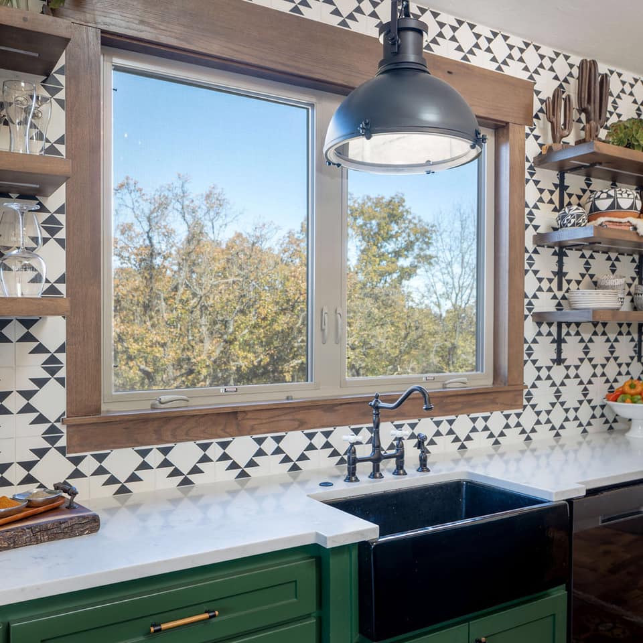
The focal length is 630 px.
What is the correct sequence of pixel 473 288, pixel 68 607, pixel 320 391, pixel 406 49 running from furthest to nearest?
pixel 473 288 → pixel 320 391 → pixel 406 49 → pixel 68 607

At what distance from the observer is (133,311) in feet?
6.69

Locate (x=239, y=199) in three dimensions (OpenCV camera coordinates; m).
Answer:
(-0.29, -0.44, 2.26)

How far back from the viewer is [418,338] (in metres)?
2.66

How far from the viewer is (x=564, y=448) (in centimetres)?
268

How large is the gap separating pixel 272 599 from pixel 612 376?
7.59 feet

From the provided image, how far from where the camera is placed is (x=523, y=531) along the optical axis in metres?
1.80

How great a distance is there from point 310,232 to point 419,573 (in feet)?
4.23

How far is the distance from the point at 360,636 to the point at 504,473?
2.84 ft

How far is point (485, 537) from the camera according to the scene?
1709 millimetres

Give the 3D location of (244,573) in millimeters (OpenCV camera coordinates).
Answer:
(-179, 585, 1457)

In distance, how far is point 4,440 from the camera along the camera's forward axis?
68.5 inches

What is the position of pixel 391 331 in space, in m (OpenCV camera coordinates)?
(0.29, 0.04, 2.58)

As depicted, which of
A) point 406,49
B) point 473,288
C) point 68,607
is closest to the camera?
point 68,607

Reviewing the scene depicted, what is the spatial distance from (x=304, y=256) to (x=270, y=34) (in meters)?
0.78

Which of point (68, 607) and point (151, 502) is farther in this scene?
point (151, 502)

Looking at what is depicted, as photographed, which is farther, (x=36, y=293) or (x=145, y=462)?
(x=145, y=462)

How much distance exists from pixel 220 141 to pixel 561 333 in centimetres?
179

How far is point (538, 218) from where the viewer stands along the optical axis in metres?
2.88

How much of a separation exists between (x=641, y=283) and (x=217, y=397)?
2.37 meters

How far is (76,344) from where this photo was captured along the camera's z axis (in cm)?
184

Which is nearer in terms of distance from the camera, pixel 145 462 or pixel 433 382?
pixel 145 462

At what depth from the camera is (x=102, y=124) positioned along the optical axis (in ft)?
6.51
